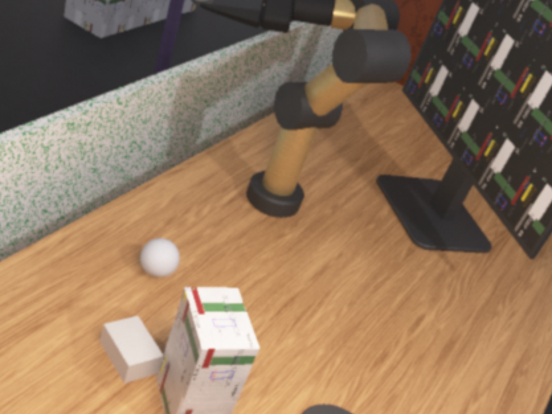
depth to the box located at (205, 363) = 0.79 m.
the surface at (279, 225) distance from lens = 1.28 m.
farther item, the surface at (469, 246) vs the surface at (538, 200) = The surface at (469, 246).
